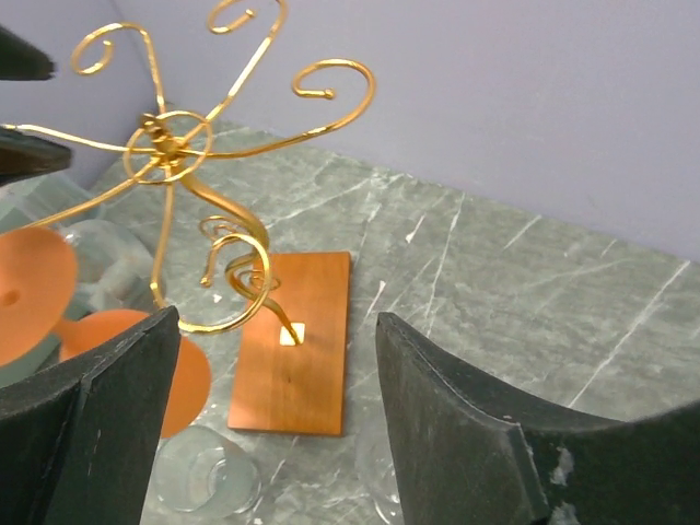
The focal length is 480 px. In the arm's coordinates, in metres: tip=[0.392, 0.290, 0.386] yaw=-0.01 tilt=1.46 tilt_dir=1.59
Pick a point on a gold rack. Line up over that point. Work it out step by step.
Gold rack: at (176, 159)
Going straight down, the gripper lands at: (382, 490)
Error right in the picture ≈ -0.080 m
Error up in the picture ≈ 0.144 m
Picture right, in the arm's axes = (cos(yaw), sin(yaw)) = (cos(-0.01), sin(-0.01)) = (1.000, -0.010)
Picture up, in the arm's axes = (-sin(yaw), cos(yaw)) = (0.010, 1.000)
Move = error right * picture right + error up * picture up = -0.080 * (1.000, -0.010) + 0.144 * (0.010, 1.000) = (-0.079, 0.145) m
Target = tip + move = (0.392, 0.290) + (-0.079, 0.145) = (0.313, 0.435) m
Length of the move = sqrt((-0.079)^2 + 0.145^2) = 0.165 m
Lined up before moving (within 0.02 m)? 0.165 >= 0.02, so no
